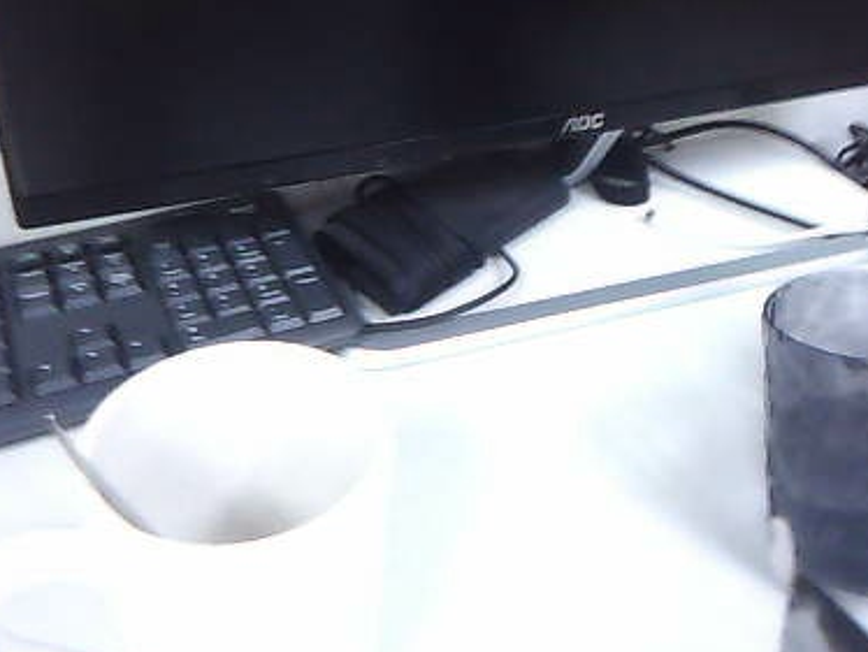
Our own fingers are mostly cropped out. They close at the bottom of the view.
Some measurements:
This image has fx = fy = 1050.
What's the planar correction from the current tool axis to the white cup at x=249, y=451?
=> 6.7 centimetres to the left, 15.9 centimetres down
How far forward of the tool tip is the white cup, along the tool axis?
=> approximately 19.5 centimetres
